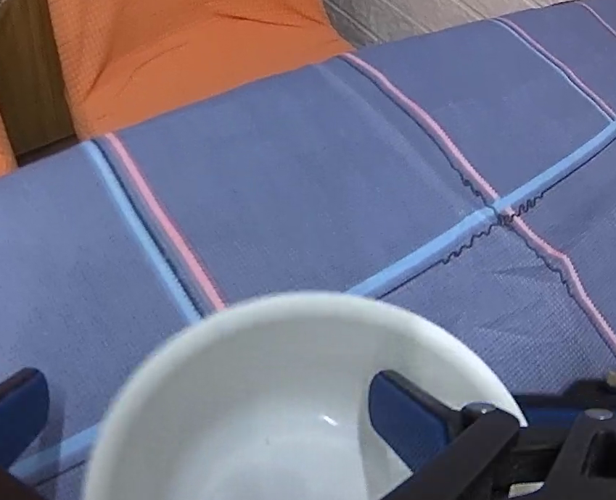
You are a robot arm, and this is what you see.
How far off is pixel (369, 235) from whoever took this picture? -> 22.1 centimeters
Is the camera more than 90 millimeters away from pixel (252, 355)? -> yes
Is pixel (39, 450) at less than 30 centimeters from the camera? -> yes
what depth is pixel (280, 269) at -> 20.3 centimeters
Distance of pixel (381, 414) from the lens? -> 13.3 centimeters
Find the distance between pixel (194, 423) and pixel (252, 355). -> 2.4 centimeters
